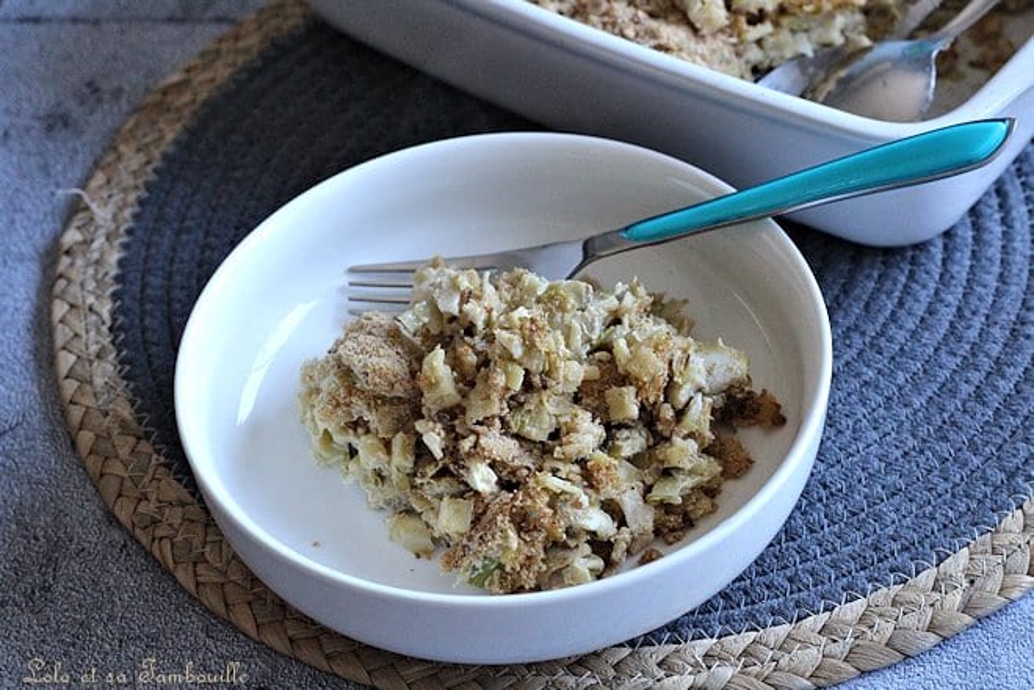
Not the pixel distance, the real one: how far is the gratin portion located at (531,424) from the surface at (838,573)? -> around 98 mm
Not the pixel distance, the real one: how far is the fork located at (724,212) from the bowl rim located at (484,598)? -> around 148 mm
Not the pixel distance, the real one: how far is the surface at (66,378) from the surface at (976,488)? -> around 278 mm
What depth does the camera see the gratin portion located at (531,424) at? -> around 551 mm
